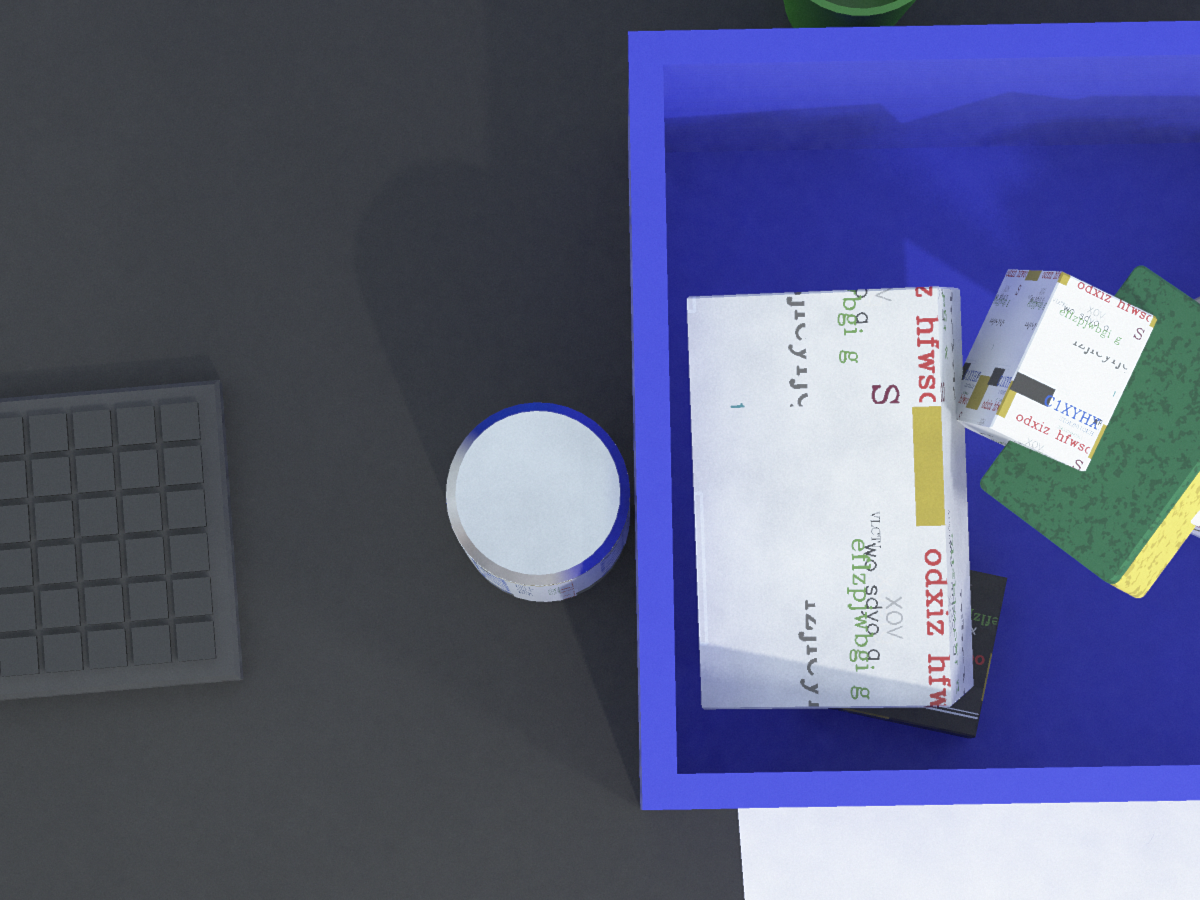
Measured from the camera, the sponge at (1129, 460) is 4.0 ft away.
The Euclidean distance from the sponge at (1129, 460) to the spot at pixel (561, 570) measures 0.8 ft.
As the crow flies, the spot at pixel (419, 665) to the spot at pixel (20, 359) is 0.7 ft.
